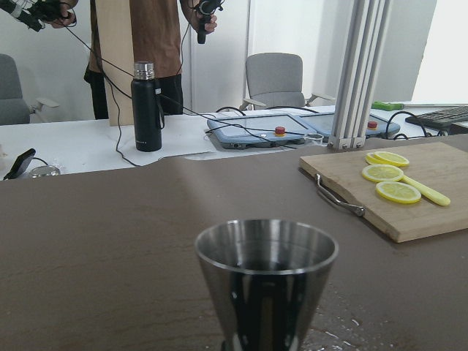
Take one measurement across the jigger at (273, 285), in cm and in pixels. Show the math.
Actual size ≈ 5.5 cm
Opposite edges: (208, 285), (323, 285)
Apparent size = 323 − 208 = 115 px
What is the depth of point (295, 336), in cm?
16.7
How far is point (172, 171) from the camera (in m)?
0.551
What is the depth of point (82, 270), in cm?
34.4
